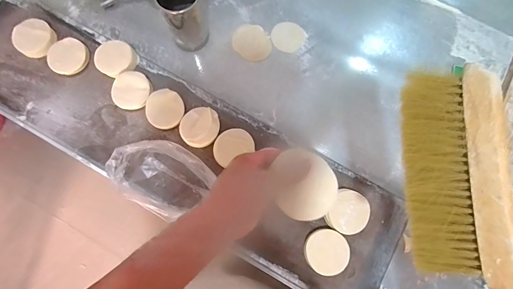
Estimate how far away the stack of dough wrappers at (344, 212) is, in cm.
63.2
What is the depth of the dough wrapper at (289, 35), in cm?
75.7
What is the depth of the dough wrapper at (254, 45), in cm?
74.7
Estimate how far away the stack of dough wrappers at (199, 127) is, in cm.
67.6
